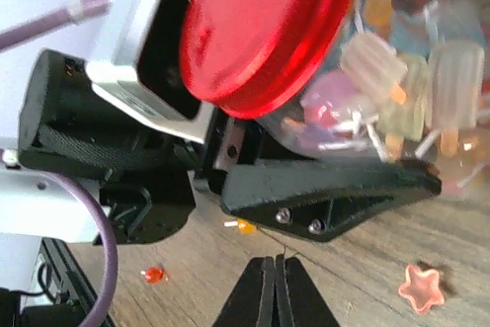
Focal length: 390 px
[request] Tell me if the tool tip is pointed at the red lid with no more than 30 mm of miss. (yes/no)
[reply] no
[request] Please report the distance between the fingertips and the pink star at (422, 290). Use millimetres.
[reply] about 115 mm
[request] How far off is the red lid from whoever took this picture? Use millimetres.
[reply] about 92 mm
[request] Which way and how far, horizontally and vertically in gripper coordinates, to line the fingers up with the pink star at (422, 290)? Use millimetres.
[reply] right: 70 mm and down: 68 mm
